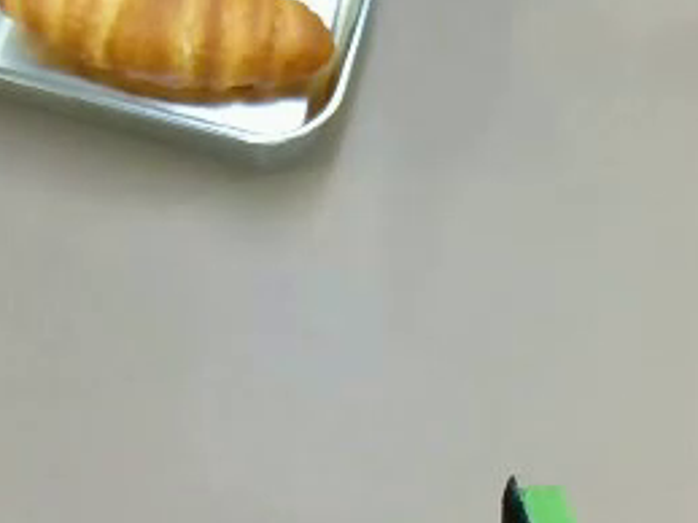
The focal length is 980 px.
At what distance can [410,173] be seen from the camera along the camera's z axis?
1.358 feet

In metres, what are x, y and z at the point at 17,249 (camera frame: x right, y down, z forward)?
(-0.137, -0.005, 0.390)

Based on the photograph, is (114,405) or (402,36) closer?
(114,405)

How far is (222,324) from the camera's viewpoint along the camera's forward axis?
0.39 metres

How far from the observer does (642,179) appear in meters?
0.42

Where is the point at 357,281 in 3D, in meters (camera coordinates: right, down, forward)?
(0.004, 0.008, 0.400)

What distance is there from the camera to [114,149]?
1.328 feet

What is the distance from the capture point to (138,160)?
1.327 feet

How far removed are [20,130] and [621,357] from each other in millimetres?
274

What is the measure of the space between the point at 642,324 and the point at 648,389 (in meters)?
0.03

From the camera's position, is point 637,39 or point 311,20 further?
point 637,39

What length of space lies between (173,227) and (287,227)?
4.7cm

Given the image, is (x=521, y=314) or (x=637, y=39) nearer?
(x=521, y=314)

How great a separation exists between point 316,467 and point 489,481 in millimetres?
69

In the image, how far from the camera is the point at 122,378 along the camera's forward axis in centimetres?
38.1

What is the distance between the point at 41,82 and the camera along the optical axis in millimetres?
378

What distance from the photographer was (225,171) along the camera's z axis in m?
0.41

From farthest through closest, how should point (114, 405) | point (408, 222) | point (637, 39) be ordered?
point (637, 39) → point (408, 222) → point (114, 405)

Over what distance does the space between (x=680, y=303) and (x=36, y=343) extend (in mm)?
272

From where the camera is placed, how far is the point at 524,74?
0.43m

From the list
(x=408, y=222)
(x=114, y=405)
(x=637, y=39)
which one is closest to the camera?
(x=114, y=405)

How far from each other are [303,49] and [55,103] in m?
0.11

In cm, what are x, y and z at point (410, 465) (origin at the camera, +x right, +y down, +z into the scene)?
(2.6, 8.0, 38.3)
